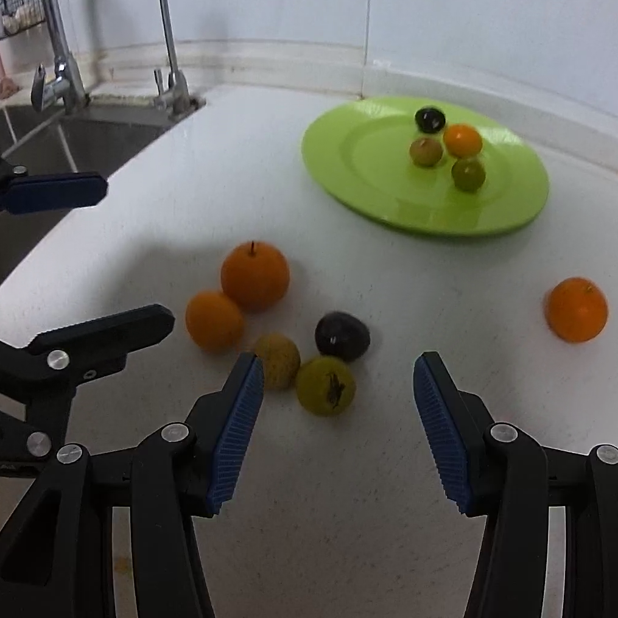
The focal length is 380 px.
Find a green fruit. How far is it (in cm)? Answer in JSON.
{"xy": [324, 380], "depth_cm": 16.0}
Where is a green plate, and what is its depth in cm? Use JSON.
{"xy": [355, 150], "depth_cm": 32.7}
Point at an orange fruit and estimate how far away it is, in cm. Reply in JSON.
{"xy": [575, 304], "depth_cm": 18.7}
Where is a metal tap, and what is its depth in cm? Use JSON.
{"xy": [74, 98], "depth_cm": 47.7}
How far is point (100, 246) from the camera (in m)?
0.248
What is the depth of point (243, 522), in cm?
13.5
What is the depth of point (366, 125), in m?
0.352
